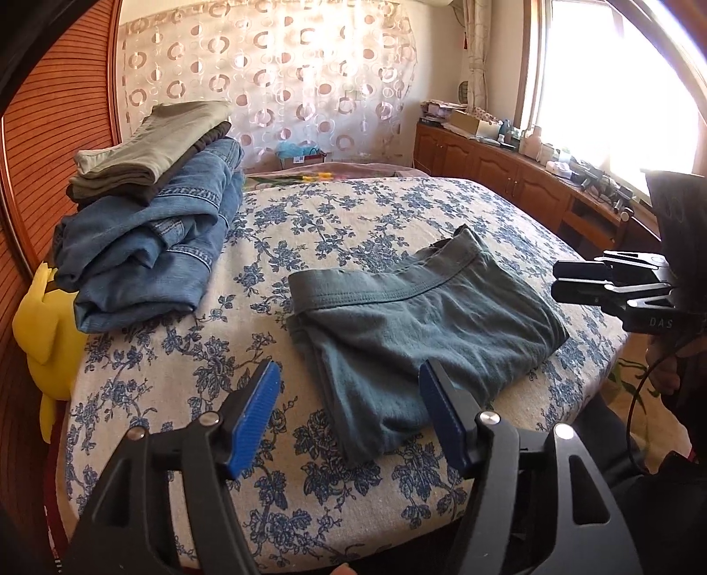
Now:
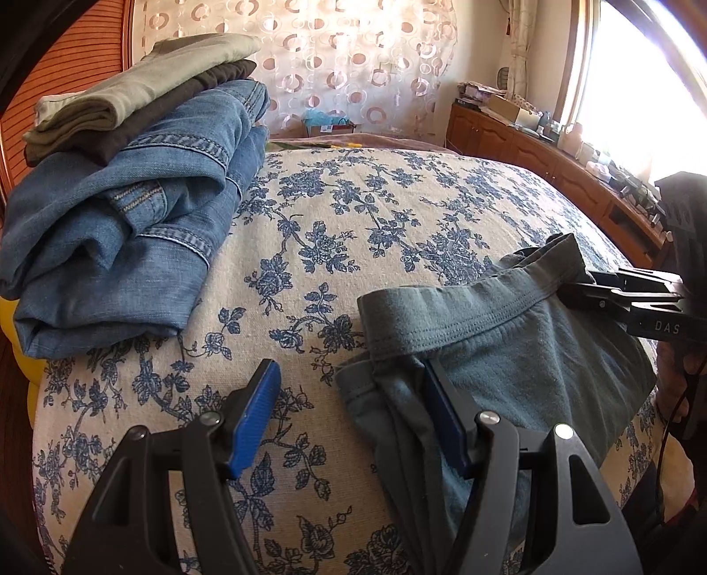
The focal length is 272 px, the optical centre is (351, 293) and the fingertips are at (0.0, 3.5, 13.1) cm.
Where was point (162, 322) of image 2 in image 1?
[184, 301]
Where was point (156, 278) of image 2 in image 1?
[180, 275]
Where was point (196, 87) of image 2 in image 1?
[193, 151]
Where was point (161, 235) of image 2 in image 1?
[180, 251]
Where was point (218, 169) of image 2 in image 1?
[214, 208]
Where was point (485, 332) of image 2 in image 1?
[378, 303]
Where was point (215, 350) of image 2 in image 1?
[217, 318]
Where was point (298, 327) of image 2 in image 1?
[267, 302]
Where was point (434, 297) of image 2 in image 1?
[334, 274]
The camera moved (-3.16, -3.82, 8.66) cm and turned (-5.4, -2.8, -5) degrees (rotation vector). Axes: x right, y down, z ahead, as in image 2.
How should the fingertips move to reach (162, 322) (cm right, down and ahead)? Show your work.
In image 1: (184, 301)
Lens distortion: too large to triangulate
Depth by eye ~ 11.2 cm
Right of the camera ~ -9.5 cm
Down from the camera ~ 1.4 cm
Offset = (right, down, depth) - fingertips = (-9.5, 1.4, 11.2) - (0.0, 3.5, 13.1) = (-9.5, -2.1, -1.9) cm
Between the fingers? no
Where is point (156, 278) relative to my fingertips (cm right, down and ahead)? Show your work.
In image 1: (180, 275)
Lens distortion: significant, but it mostly cancels in the depth
Corrected for the turn = (180, 275) rotated by (5.4, 2.8, 5) degrees = (199, 236)
Disparity in x = 199 - 156 = 43 px
Pixels from centre = 199 - 351 = -152 px
Depth = (focal length * move right - pixels from centre * move ahead) / disparity = (272 * (-3.16) - (-152) * 8.66) / 43 = (-859.52 - (-1316.32)) / 43 = 456.8 / 43 = 10.6 cm
Right of the camera ~ -9.4 cm
Down from the camera ~ -0.7 cm
Offset = (right, down, depth) - fingertips = (-9.4, -0.7, 10.6) - (0.0, 3.5, 13.1) = (-9.4, -4.2, -2.5) cm
Between the fingers? no
